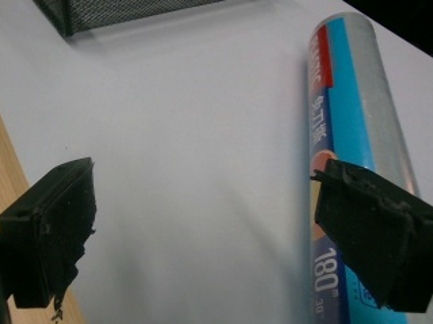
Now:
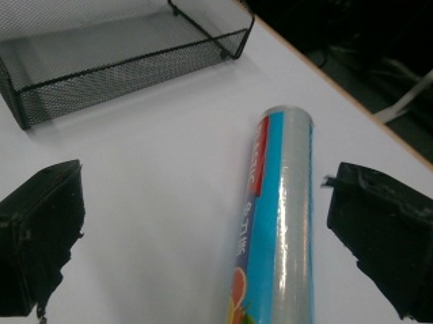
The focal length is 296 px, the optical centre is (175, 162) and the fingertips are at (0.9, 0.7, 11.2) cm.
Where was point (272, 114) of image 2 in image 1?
[329, 22]
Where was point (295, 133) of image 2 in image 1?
[360, 34]
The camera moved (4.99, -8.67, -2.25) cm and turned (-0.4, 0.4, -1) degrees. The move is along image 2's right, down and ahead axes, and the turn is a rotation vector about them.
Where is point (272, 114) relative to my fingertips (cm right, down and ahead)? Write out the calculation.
In image 1: (329, 22)
Lens distortion: small
Corrected for the turn = (329, 22) rotated by (0.4, -0.4, 1) degrees = (329, 23)
Disparity in y = 23 - 114 = -91 px
Pixels from centre = 23 - 162 = -139 px
Depth = (focal length × move down - pixels from centre × move ahead) / disparity = (296 × (-8.67) - (-139) × (-2.25)) / (-91) = (-2566.32 - 312.75) / (-91) = -2879.07 / (-91) = 31.6 cm
Right of the camera = (x - centre x) × depth / focal length = (272 - 175) × 31.6 / 296 = 10.4 cm
Down from the camera = (y - centre y) × depth / focal length = (114 - 162) × 31.6 / 296 = -5.1 cm
Offset = (right, down, depth) - fingertips = (10.4, -5.1, 31.6) - (0.9, 0.7, 11.2) = (9.5, -5.8, 20.4) cm
Between the fingers? no
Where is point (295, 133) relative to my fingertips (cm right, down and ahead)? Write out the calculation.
In image 1: (360, 34)
Lens distortion: small
Corrected for the turn = (360, 34) rotated by (0.4, -0.4, 1) degrees = (360, 35)
Disparity in y = 35 - 133 = -98 px
Pixels from centre = 35 - 162 = -127 px
Depth = (focal length × move down - pixels from centre × move ahead) / disparity = (296 × (-8.67) - (-127) × (-2.25)) / (-98) = (-2566.32 - 285.75) / (-98) = -2852.07 / (-98) = 29.1 cm
Right of the camera = (x - centre x) × depth / focal length = (295 - 175) × 29.1 / 296 = 11.8 cm
Down from the camera = (y - centre y) × depth / focal length = (133 - 162) × 29.1 / 296 = -2.9 cm
Offset = (right, down, depth) - fingertips = (11.8, -2.9, 29.1) - (0.9, 0.7, 11.2) = (10.9, -3.6, 17.9) cm
Between the fingers? no
